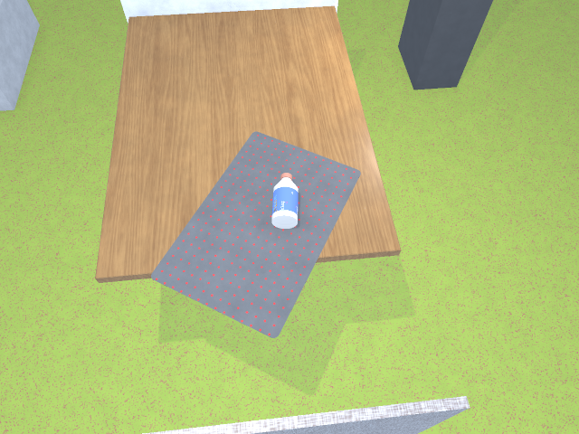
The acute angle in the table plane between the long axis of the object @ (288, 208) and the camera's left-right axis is 88°.
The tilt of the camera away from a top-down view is 32°.
